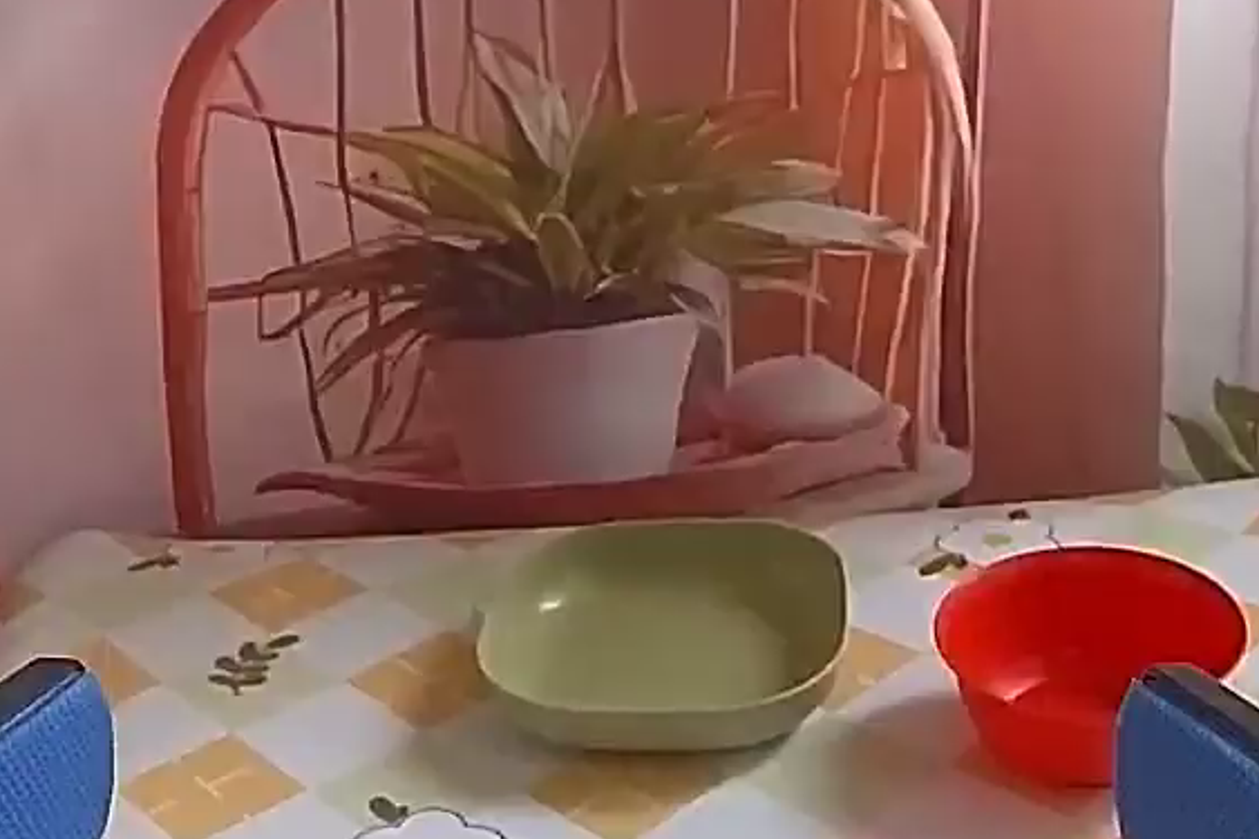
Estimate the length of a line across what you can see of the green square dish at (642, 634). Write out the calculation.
True size ~ 15.3 cm
Edge pixels: (477, 635), (846, 635)
Size in the image = 846 - 477 = 369 px
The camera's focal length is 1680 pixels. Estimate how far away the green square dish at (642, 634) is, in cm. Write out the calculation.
Distance from the camera = focal length * true size / size in the image = 1680 * 15.3 / 369 = 69.7 cm
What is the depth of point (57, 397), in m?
0.844
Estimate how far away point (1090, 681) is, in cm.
64.5
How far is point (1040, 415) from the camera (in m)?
0.934
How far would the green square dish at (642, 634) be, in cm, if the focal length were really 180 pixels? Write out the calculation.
Distance from the camera = focal length * true size / size in the image = 180 * 15.3 / 369 = 7.5 cm
